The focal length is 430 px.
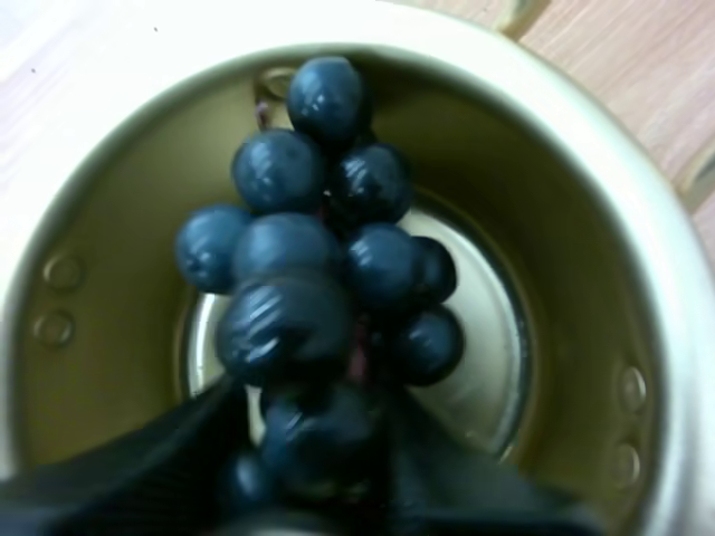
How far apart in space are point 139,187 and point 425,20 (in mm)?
92

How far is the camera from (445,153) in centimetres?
12.6

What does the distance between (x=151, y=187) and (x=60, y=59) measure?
0.406ft

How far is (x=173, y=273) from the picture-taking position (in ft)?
0.503

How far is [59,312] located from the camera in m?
0.124

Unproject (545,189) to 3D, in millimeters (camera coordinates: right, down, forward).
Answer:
(43, -19, 101)

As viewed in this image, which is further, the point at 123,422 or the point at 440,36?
the point at 123,422

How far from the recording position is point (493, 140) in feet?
0.348

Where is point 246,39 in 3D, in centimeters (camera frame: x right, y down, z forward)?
(-2.8, -5.7, 10.6)

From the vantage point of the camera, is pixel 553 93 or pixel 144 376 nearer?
pixel 553 93

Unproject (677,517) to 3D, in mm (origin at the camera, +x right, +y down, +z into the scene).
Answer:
(50, 39, 68)

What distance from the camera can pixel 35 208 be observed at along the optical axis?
0.113m

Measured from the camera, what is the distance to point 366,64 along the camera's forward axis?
10.3 cm

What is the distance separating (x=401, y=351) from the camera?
10.3cm

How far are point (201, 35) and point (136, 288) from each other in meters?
0.082

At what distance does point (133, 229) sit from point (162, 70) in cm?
5.0

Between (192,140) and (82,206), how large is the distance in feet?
0.117

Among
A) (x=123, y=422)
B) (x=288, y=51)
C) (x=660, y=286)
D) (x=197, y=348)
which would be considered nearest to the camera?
(x=660, y=286)

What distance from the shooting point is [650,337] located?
7.7 centimetres

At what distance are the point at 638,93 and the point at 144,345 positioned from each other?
0.191m

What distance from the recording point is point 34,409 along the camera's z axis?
4.50 inches

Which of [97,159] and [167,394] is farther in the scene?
[167,394]

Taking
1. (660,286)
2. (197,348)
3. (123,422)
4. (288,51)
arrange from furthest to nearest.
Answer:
(197,348)
(123,422)
(288,51)
(660,286)
